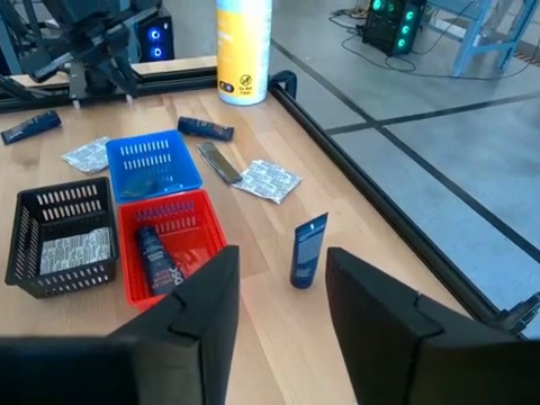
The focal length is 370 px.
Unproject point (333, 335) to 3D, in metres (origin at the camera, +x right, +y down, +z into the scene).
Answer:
(0.068, 0.145, 0.399)

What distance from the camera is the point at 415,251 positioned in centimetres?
49.8

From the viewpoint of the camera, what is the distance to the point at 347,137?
7.632ft

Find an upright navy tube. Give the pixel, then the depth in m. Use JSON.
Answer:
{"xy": [309, 250], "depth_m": 0.406}

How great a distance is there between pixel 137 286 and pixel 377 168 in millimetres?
1877

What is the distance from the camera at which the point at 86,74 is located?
2.414ft

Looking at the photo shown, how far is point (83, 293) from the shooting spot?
0.41m

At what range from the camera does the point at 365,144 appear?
2.27 metres

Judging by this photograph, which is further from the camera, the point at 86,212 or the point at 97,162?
the point at 97,162

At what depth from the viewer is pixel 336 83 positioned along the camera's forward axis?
2946mm

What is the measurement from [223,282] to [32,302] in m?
0.42

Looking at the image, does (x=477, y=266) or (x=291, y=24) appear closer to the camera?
(x=477, y=266)

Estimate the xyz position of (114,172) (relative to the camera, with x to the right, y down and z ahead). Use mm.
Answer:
(-221, -42, 506)

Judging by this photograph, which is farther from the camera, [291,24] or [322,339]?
[291,24]

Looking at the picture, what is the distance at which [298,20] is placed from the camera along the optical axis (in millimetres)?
4163

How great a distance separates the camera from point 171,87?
802 mm

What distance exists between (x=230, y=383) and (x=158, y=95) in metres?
0.64

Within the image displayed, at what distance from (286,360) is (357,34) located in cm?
415.6
